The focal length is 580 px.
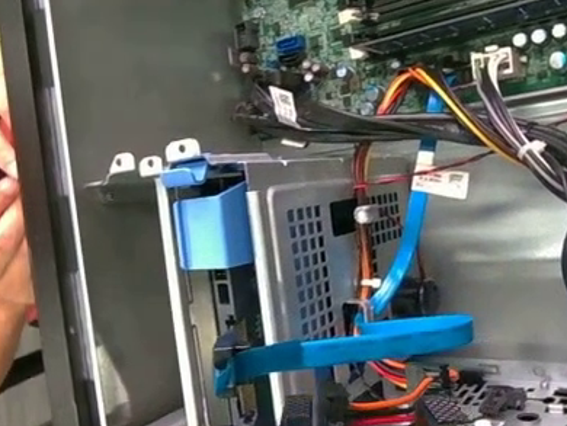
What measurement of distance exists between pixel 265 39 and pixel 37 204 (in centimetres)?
17.9

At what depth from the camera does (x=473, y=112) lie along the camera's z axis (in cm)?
23.6

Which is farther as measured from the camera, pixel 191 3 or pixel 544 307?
pixel 191 3

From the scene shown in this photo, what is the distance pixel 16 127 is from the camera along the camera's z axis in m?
0.24

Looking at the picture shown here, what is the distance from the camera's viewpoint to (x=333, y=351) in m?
0.16

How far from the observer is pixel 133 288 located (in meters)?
0.28

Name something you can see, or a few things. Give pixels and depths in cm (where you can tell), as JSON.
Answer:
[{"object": "flat blue cable", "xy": [349, 352]}, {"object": "perforated grey drive cage", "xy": [304, 258], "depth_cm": 23.4}]

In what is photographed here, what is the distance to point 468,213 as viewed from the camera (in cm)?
31.2

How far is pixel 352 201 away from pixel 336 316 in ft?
0.18

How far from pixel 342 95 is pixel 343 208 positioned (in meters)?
0.09

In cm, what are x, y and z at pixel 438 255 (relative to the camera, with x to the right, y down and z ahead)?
(8.9, 2.4, 32.5)

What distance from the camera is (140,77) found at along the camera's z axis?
0.29 m

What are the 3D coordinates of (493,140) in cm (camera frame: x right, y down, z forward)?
(8.6, -3.0, 23.0)

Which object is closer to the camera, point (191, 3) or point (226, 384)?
point (226, 384)

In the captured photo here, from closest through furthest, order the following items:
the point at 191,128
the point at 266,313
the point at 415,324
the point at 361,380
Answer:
the point at 415,324 < the point at 266,313 < the point at 361,380 < the point at 191,128

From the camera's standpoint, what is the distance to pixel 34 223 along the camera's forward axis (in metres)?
0.24

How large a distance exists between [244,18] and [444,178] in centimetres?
18.1

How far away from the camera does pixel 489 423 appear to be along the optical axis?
25.9 centimetres
